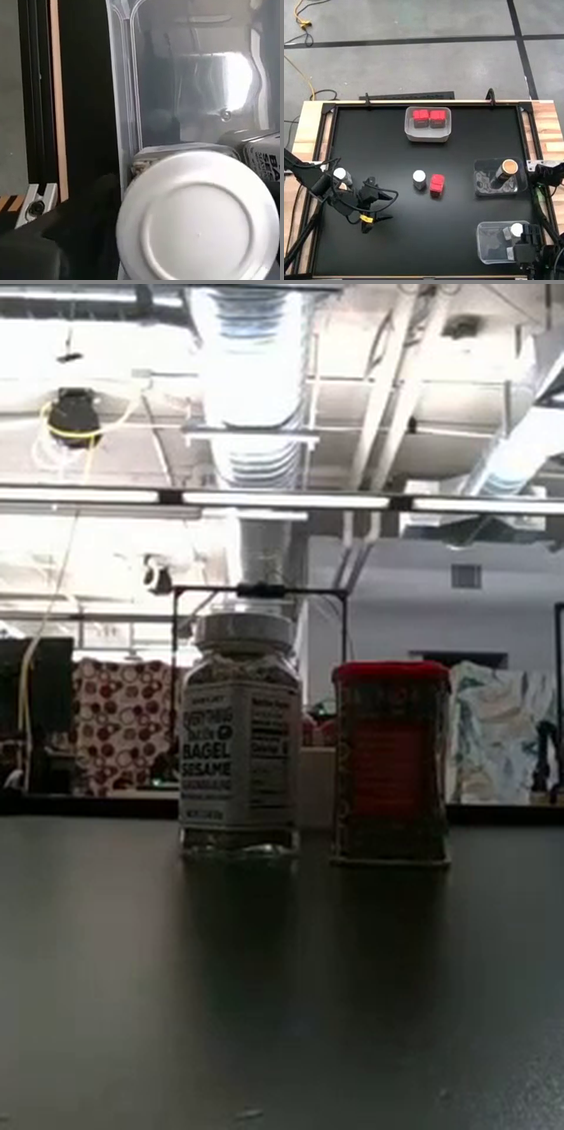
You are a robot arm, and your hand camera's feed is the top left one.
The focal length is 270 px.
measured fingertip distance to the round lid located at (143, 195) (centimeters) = 3.9
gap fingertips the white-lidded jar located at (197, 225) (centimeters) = 3.8
